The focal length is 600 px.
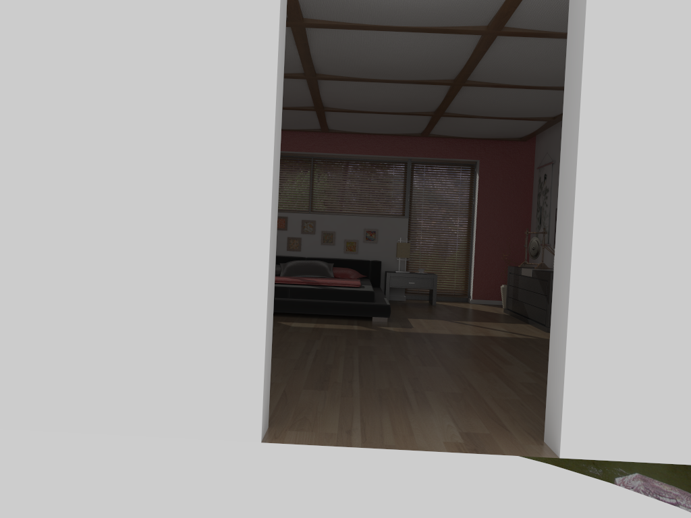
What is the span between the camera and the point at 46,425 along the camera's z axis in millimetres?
2425

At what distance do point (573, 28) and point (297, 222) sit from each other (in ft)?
21.2

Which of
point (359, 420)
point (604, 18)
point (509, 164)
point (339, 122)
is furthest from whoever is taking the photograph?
point (509, 164)

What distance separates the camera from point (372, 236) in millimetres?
8673

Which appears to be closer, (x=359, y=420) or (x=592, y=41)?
(x=592, y=41)

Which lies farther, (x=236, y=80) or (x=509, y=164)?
(x=509, y=164)

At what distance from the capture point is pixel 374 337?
5219 millimetres

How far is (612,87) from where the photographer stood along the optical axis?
92.6 inches

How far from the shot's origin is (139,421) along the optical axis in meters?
2.42

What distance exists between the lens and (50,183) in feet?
7.86

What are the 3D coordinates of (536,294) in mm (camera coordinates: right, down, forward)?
(2075, 384, 6490)

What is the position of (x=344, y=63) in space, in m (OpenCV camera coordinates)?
(-0.01, -1.66, 5.10)

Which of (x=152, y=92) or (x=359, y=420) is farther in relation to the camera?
(x=359, y=420)

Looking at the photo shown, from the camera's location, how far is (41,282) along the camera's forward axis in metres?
2.41

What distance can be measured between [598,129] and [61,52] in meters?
2.15

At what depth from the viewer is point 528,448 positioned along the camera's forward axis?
8.20 ft

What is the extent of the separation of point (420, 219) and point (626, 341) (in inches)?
261

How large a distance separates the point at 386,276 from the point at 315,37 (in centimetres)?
427

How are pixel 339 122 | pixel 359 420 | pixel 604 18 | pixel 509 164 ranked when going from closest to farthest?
pixel 604 18 → pixel 359 420 → pixel 339 122 → pixel 509 164

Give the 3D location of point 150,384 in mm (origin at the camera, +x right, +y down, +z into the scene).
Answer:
(-788, 508, 2414)

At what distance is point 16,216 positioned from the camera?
2.40m

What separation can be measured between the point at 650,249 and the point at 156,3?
7.16ft

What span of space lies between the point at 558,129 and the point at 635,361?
235 inches
